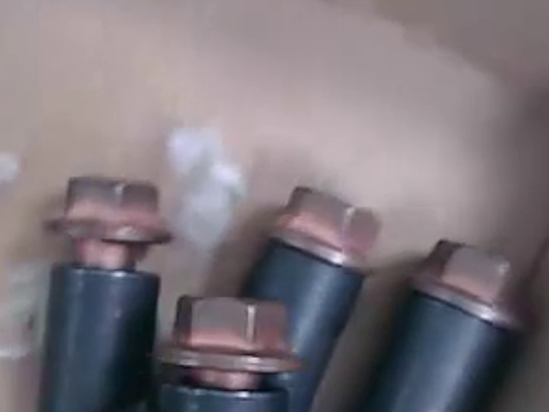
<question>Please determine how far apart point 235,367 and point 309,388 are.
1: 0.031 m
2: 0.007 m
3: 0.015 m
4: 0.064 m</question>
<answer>1</answer>
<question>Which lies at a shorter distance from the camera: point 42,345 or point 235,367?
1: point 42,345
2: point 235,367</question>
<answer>2</answer>
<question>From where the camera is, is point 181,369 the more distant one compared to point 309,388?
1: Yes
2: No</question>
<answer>2</answer>
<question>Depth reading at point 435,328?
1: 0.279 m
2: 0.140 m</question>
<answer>2</answer>
